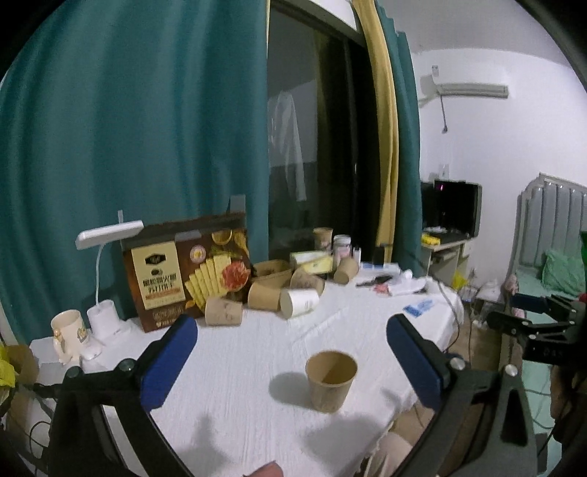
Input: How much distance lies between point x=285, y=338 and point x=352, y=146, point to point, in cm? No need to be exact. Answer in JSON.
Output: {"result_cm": 120}
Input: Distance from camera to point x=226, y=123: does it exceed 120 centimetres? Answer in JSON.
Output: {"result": false}
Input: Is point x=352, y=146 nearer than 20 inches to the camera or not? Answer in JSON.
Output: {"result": false}
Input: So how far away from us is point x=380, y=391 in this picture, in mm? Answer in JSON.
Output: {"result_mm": 313}
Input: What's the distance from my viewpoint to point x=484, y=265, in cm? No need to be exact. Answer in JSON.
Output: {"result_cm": 156}
